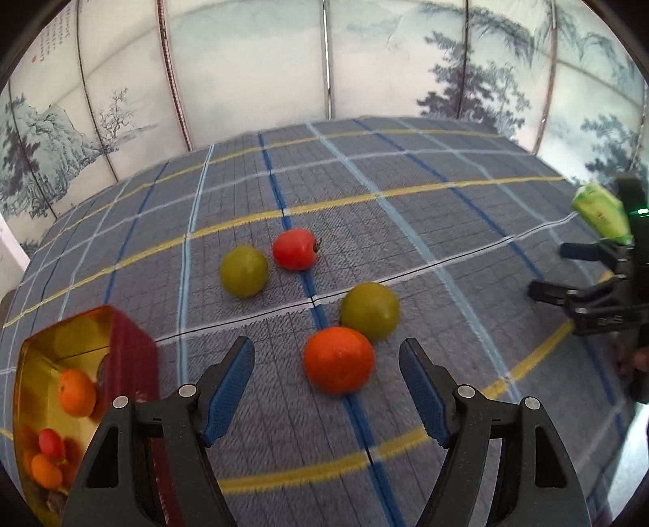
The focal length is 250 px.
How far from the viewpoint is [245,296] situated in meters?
0.169

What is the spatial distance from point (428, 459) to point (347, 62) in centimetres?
93.0

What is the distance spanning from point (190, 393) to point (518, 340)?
0.665 feet

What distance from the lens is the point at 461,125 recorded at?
0.497 meters

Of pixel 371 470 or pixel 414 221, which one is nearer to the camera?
pixel 371 470

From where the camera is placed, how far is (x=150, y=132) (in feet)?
2.017

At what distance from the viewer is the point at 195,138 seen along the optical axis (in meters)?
0.659

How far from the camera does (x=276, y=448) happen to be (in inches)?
4.35

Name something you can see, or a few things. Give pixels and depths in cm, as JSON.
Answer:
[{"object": "red tomato", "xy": [295, 248], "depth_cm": 17.6}, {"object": "green fruit", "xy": [370, 310], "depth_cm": 13.4}, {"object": "orange", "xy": [339, 360], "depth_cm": 11.5}]

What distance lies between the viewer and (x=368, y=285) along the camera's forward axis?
144 millimetres

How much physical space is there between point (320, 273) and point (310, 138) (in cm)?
31.3

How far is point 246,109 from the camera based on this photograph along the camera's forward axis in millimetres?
644

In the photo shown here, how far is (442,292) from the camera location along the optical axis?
17.3cm

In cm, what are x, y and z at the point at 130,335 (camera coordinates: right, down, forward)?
(-12.6, 4.0, 12.1)

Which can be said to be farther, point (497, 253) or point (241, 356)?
point (497, 253)

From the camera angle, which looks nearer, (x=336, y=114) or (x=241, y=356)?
(x=241, y=356)

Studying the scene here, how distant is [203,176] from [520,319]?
1.401 ft

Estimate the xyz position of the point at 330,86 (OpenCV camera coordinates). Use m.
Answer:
(0.016, -0.621, 0.654)
